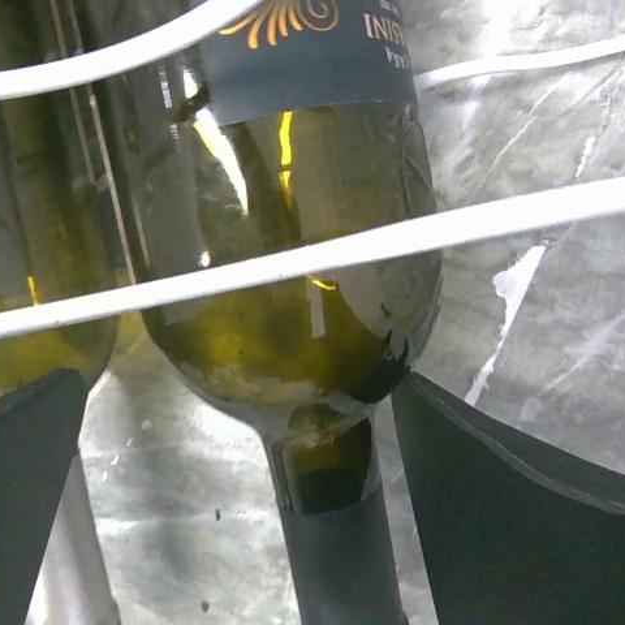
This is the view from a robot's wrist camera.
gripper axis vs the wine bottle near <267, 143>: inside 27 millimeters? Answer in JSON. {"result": false}
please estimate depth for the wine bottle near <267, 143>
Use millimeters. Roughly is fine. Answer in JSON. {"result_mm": 108}
